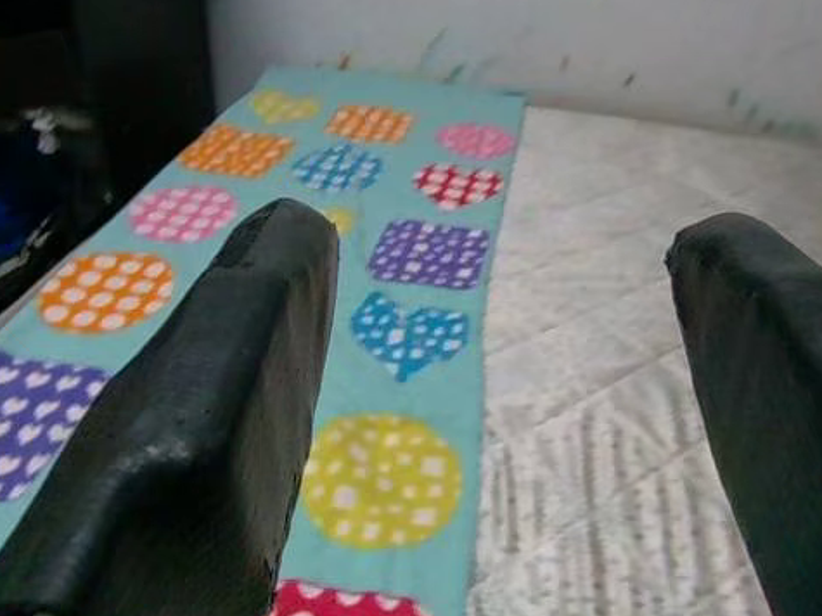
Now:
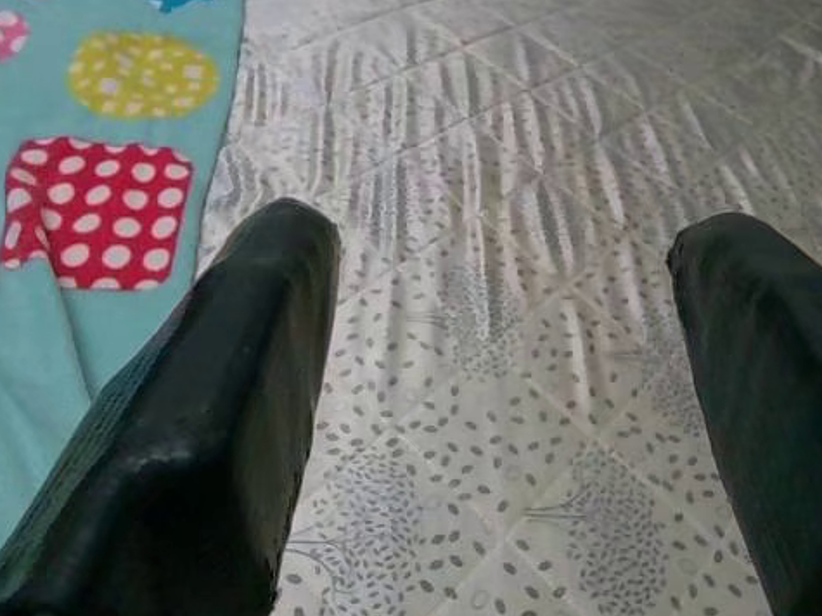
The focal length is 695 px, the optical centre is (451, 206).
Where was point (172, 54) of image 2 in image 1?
[410, 440]
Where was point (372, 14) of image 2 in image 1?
[625, 370]
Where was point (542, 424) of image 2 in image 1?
out of view
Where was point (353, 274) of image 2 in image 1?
out of view
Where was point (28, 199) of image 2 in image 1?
out of view
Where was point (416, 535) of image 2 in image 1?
out of view
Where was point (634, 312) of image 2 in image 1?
out of view
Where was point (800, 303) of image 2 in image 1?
on the gripper
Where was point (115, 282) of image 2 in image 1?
out of view
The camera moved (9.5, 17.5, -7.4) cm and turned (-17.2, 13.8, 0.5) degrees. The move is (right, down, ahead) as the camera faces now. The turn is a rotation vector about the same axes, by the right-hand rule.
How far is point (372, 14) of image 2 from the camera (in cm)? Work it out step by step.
Same point in image 1: (625, 370)
Lens distortion: small
Without the rotation = (625, 370) rotated by (17.2, -13.8, -0.5) degrees = (451, 155)
Parallax in y = 155 - 14 = 141 px
Pixels from centre = 155 - 206 = -51 px
Depth = (focal length * move down - pixels from centre * move ahead) / parallax = (695 * 17.5 - (-51) * (-7.4)) / 141 = (12162.5 - 377.4) / 141 = 11785.1 / 141 = 83.6 cm
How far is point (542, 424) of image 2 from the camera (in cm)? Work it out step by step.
Same point in image 1: out of view, so can't triangulate
Depth by eye ≈ 50.6 cm
